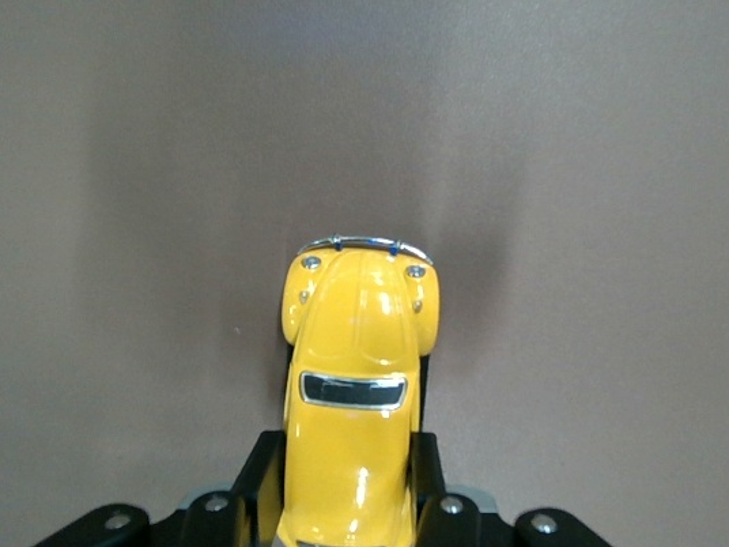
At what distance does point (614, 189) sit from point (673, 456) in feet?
0.31

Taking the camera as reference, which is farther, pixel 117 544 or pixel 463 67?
pixel 463 67

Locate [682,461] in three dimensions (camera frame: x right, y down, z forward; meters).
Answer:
(0.109, 0.065, 0.176)

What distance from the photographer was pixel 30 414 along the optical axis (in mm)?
178

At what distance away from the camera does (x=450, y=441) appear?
0.18 meters

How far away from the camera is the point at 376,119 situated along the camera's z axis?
6.51 inches

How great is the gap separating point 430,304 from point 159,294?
0.09 metres

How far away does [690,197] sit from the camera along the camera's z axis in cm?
16.6

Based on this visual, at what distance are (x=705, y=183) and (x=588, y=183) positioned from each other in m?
0.04

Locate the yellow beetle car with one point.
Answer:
[355, 412]

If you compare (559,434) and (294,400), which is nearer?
(294,400)

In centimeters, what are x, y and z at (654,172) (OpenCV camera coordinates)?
(9.4, -3.3, 16.5)

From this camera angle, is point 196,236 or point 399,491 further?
point 196,236

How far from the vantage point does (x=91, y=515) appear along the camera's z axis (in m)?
0.11

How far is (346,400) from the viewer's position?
0.14 m

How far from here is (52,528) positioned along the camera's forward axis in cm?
18.3

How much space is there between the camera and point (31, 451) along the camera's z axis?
0.18m

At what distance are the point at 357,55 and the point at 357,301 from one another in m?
0.08
